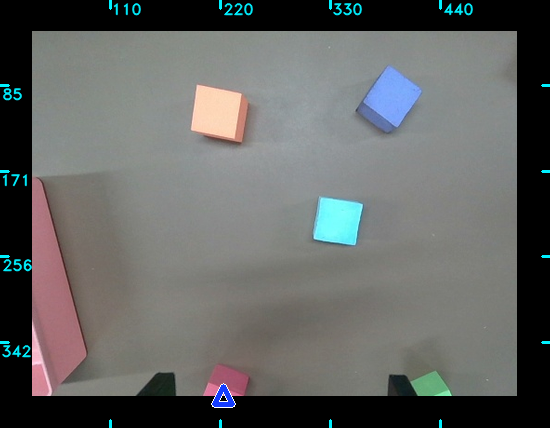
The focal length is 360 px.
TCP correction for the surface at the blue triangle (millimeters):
left 118 and down 203
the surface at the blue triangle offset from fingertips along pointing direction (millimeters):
376
